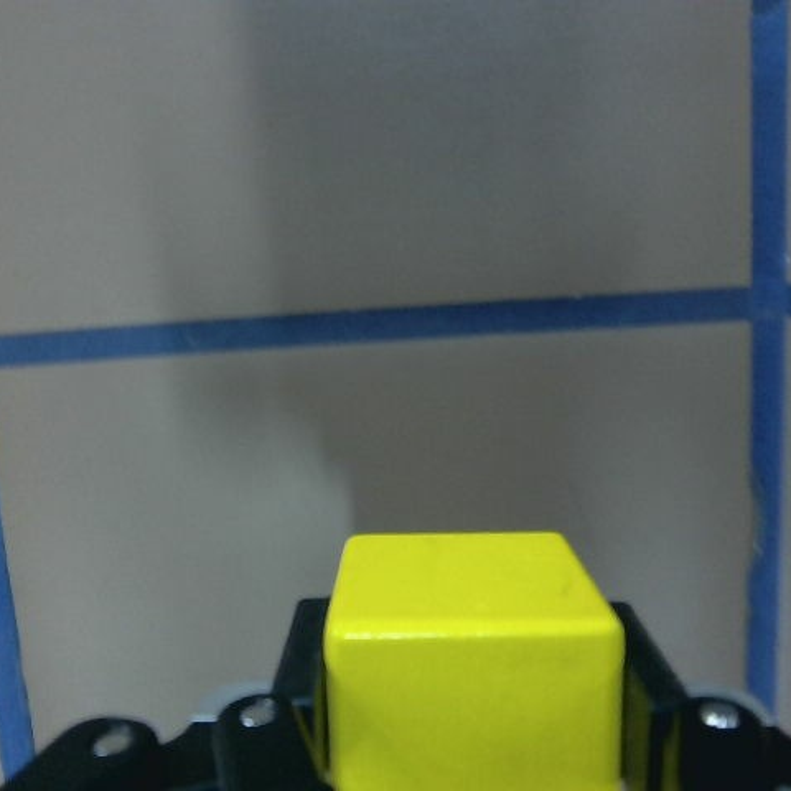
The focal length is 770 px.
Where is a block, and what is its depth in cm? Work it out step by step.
Pixel: (473, 643)
Edge pixels: (325, 661), (622, 661)
Size in the image = 622 - 325 = 297 px
Actual size ≈ 5.0 cm
Depth = focal length × actual size / size in the image = 770 × 5.0 / 297 = 13.0 cm
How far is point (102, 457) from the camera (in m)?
0.238
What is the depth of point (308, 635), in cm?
13.4
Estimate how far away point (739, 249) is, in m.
0.225
